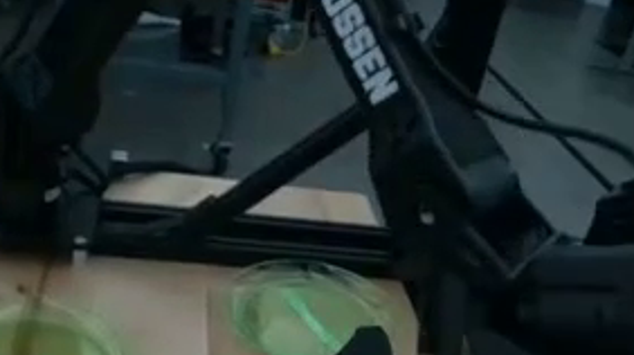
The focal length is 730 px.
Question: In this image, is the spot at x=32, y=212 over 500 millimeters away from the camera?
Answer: yes

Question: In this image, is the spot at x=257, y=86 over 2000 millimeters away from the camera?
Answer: yes

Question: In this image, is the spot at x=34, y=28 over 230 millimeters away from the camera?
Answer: yes

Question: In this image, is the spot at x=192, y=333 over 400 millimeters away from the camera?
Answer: yes

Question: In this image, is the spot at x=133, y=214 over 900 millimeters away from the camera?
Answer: no

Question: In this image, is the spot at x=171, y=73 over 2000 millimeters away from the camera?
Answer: yes

